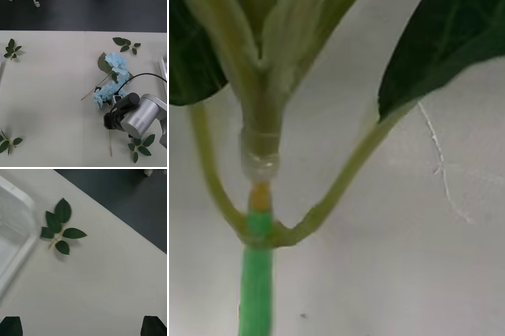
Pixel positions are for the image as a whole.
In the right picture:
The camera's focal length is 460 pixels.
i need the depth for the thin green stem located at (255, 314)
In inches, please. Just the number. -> 4.0
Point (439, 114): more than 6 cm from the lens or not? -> yes
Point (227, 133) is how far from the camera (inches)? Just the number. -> 3.2
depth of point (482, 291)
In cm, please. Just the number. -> 9.5
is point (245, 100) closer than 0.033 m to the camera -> no
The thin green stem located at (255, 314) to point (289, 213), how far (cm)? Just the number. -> 2.7
